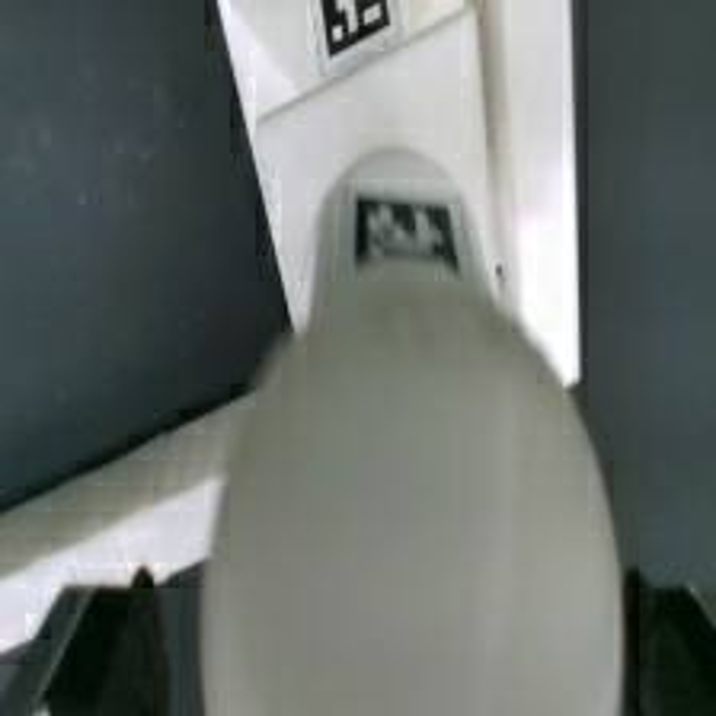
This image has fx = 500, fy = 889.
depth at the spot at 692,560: 271 mm.
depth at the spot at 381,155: 175 mm.
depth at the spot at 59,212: 194 mm.
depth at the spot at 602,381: 234 mm.
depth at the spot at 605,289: 221 mm.
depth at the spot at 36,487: 227 mm.
